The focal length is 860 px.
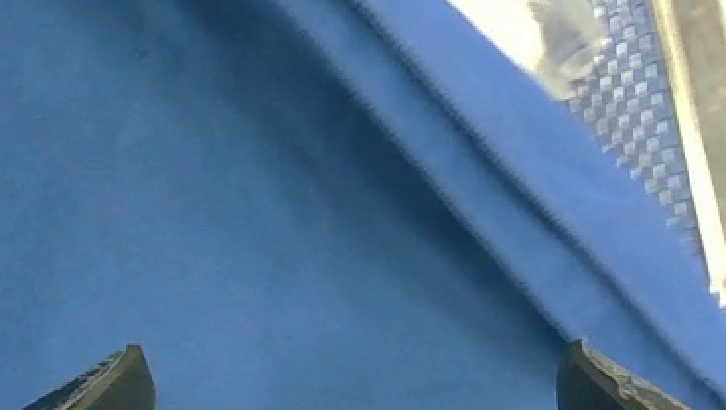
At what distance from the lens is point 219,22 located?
212 mm

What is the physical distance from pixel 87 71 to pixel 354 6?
0.06 m

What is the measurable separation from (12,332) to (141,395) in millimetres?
43

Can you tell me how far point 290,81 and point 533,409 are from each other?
4.61 inches

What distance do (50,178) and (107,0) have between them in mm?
44

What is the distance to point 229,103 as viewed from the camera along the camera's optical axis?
0.21 meters

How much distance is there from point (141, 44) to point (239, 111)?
0.092ft

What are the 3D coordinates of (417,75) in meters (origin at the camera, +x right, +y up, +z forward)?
(0.011, 0.027, 0.181)

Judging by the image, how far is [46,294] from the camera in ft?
0.57

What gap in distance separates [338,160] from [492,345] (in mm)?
70

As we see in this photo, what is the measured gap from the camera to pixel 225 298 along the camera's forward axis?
0.20m

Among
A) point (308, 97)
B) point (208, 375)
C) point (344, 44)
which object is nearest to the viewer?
point (344, 44)

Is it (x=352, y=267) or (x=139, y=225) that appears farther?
(x=352, y=267)

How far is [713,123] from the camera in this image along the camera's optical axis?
427mm

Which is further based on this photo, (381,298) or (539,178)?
(381,298)

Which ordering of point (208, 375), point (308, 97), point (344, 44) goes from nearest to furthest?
point (344, 44)
point (208, 375)
point (308, 97)

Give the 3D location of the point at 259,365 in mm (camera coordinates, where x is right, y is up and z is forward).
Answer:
(-25, -39, 204)

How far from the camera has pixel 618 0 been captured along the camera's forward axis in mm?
312

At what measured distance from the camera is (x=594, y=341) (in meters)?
0.23

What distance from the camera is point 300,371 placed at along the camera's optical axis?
211 mm

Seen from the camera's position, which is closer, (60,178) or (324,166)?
(60,178)

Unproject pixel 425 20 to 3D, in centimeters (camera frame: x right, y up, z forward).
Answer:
(1.3, 3.9, 18.5)

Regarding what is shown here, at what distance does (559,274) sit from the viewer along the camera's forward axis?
0.22m
